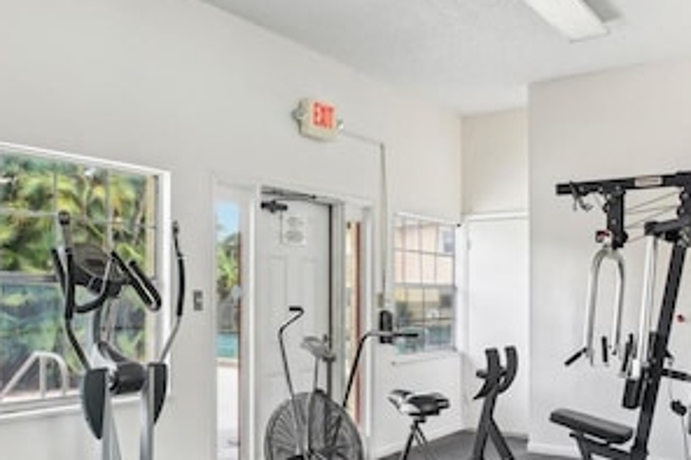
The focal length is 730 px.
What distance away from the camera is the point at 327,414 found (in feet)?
14.7

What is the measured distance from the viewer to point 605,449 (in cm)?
443

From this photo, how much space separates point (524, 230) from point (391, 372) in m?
2.03

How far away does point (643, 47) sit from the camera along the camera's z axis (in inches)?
220

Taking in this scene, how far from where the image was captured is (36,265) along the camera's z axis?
12.0ft

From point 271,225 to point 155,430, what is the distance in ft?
5.84

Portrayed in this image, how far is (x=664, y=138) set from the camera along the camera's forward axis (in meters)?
5.84

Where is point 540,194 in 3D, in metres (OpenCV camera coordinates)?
(1.61, -0.26, 6.27)

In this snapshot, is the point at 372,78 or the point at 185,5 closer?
the point at 185,5

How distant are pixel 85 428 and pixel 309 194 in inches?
95.8

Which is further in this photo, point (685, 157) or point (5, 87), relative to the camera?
point (685, 157)

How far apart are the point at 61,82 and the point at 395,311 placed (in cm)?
354

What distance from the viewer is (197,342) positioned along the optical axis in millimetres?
4315

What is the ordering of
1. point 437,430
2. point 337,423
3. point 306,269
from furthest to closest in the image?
point 437,430, point 306,269, point 337,423

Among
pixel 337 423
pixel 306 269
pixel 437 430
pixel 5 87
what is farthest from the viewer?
pixel 437 430

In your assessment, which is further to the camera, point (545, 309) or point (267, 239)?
point (545, 309)

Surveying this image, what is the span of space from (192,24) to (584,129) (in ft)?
10.9

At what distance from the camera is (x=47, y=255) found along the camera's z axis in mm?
3729

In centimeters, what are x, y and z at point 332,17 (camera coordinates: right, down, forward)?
(-10, -133, 493)

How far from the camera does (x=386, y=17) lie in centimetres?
495

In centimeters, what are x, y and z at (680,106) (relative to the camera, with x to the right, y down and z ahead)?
(250, -89, 580)

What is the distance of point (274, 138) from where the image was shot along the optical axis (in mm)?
5066

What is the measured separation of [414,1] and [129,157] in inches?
78.4
